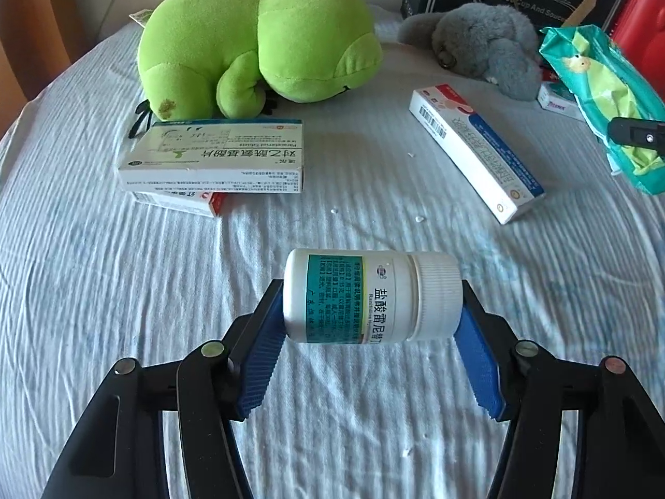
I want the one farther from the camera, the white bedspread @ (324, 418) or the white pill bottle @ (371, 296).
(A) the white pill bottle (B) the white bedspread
B
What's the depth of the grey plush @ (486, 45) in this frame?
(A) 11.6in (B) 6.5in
A
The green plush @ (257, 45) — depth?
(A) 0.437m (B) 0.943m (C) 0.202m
C
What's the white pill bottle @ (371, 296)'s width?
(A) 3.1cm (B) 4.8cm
A
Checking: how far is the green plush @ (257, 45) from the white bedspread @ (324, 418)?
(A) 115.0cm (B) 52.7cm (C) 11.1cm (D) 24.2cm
D
